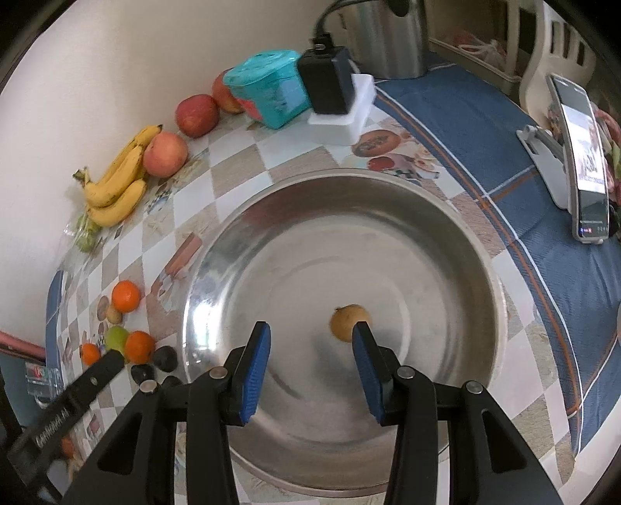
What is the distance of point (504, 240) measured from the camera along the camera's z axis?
145 mm

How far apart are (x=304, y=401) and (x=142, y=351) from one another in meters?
0.170

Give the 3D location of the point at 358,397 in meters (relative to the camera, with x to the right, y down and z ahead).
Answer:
(0.034, 0.091, 0.146)

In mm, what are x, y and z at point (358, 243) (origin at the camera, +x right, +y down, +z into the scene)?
(38, -18, 181)

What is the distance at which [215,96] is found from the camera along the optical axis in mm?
275

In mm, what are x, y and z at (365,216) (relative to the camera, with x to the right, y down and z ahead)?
(43, -40, 180)

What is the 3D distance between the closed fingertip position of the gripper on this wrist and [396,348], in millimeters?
65

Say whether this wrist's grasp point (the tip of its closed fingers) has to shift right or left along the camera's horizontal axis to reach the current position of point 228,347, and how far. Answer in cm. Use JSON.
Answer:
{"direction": "left", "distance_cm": 6.9}

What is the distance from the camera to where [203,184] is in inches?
10.33

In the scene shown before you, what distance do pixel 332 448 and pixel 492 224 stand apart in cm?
21.4

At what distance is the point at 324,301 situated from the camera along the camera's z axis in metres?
0.176

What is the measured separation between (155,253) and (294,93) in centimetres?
25.9

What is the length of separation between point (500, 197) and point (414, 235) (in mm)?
102

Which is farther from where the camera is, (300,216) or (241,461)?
(300,216)

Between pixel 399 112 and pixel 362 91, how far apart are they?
0.049 meters

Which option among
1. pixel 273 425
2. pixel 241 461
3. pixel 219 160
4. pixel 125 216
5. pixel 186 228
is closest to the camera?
pixel 241 461

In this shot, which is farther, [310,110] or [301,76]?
[310,110]

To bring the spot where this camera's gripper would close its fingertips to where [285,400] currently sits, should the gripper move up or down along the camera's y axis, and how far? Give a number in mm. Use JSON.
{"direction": "down", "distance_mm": 64}

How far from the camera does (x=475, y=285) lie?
0.125 metres

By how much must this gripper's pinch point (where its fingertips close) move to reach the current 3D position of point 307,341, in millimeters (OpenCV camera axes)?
(-2, 19, 41)

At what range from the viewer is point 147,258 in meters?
0.256

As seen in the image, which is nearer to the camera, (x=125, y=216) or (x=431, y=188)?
(x=431, y=188)

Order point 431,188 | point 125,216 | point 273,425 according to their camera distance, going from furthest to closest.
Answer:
point 125,216 > point 431,188 > point 273,425

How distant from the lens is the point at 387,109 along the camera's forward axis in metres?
0.223

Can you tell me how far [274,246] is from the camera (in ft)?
0.655

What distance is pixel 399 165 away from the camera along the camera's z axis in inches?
7.67

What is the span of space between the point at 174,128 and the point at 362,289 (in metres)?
0.449
